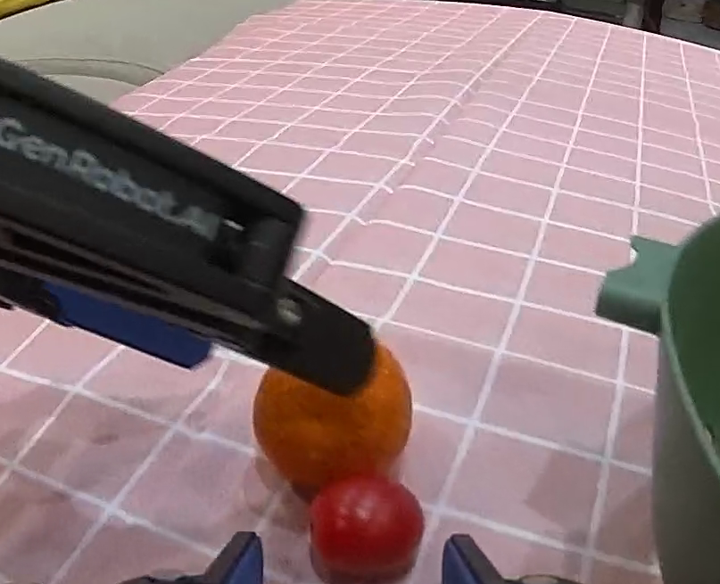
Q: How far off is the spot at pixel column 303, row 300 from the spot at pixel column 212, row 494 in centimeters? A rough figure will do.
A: 9 centimeters
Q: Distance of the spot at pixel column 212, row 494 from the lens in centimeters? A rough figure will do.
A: 19 centimeters
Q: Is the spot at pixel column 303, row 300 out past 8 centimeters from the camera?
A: yes
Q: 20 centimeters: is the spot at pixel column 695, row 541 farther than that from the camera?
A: no
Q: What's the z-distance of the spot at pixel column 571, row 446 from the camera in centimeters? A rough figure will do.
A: 21 centimeters
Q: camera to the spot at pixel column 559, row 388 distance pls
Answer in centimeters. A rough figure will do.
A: 23 centimeters
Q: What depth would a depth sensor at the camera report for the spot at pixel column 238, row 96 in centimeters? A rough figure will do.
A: 51 centimeters
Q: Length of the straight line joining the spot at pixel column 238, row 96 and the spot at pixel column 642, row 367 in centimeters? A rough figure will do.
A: 39 centimeters
